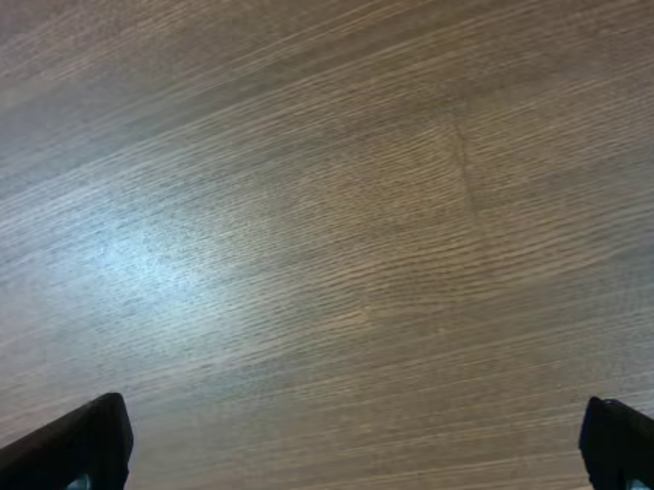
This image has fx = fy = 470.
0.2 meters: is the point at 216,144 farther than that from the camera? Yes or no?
yes
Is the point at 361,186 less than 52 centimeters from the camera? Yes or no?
yes
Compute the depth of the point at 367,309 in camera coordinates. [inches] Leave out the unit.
10.7
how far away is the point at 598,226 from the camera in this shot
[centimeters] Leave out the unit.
23.6
